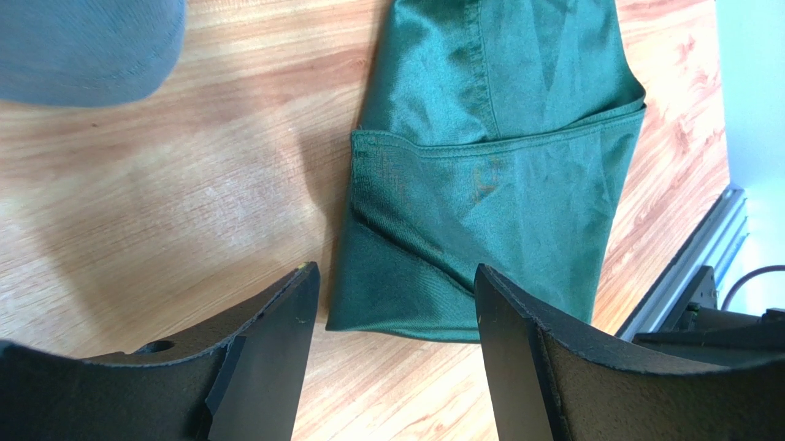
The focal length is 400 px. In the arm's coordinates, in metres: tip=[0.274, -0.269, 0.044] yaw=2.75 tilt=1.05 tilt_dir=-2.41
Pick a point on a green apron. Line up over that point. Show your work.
Green apron: pixel (494, 138)
Spot straight below the gripper: (354, 268)
Gap right in the image: about 0.099 m
Gap up in the image: about 0.074 m
Image right, in the arm's axes = (cos(yaw), sin(yaw)) = (cos(2.75), sin(2.75)) = (-0.924, 0.382)
Image up, in the arm's axes = (-sin(yaw), cos(yaw)) = (-0.382, -0.924)
Move = gap right * image right + gap up * image up = 0.099 * (-0.924, 0.382) + 0.074 * (-0.382, -0.924) = (-0.120, -0.031) m
Target = tip + move = (0.274, -0.269) + (-0.120, -0.031) = (0.154, -0.300) m
Length of the move = sqrt((-0.120)^2 + (-0.031)^2) = 0.124 m
Lined up to begin with (within 0.02 m)? 0.124 >= 0.02, so no
